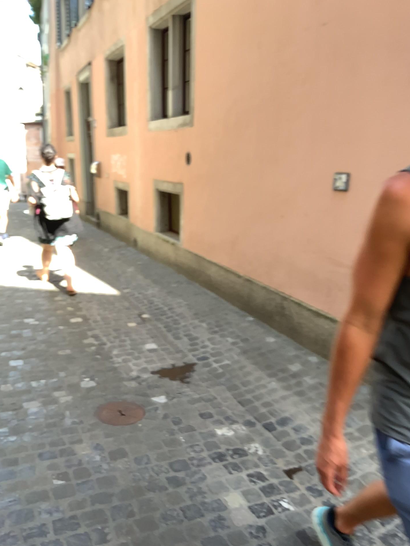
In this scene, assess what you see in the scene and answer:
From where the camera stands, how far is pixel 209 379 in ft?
10.9

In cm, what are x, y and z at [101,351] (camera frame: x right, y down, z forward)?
(-83, 63, 373)

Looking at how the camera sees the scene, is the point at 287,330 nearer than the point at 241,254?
Yes

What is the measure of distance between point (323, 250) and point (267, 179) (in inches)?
37.5

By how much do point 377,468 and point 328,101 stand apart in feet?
7.73

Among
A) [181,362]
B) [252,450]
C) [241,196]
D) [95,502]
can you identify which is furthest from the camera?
[241,196]

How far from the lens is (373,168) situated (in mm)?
2933

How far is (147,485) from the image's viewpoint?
2.15m

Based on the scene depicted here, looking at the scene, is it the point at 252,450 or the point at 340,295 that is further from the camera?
the point at 340,295

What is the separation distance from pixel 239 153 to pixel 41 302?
2.58 metres

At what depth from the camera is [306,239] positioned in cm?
359

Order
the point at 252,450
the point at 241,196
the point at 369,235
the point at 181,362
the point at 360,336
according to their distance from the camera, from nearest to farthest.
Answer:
the point at 369,235 < the point at 360,336 < the point at 252,450 < the point at 181,362 < the point at 241,196

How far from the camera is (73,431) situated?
255cm

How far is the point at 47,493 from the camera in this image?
2.05 meters

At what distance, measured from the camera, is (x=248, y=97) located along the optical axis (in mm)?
4224

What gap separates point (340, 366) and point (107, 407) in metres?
2.02

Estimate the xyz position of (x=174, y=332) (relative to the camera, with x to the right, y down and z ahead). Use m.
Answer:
(-0.27, 0.53, 4.16)

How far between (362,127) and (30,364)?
281 centimetres

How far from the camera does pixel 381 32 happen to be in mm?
2750

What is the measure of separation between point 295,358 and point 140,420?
1.37 m

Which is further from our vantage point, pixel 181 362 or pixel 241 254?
pixel 241 254

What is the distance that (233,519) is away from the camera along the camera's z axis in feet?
6.50

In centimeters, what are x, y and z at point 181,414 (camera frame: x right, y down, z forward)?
(-14, 86, 283)
